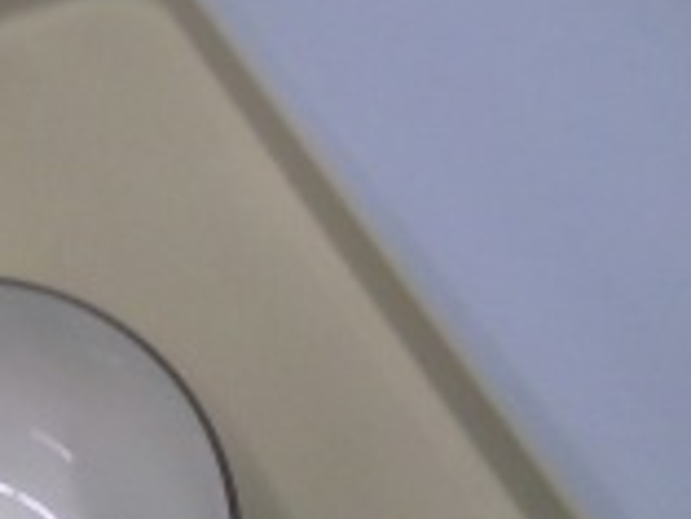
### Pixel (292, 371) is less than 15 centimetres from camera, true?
No.

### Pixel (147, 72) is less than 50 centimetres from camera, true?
Yes.

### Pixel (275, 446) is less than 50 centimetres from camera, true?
Yes.

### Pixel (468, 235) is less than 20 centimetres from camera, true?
No.

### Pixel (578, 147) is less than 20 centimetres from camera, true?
No.

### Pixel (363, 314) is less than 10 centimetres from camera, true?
No.

